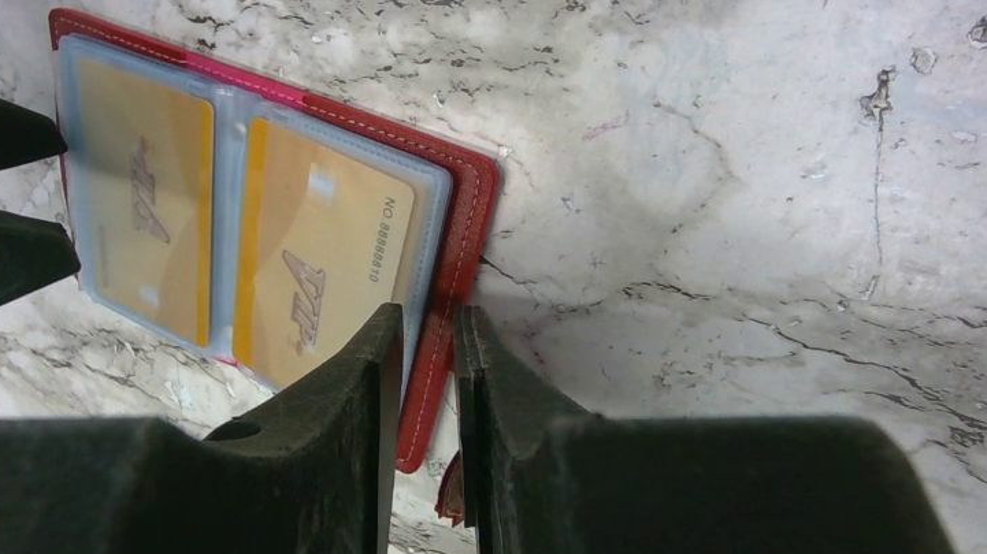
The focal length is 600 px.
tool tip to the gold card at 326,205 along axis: 3.0 cm
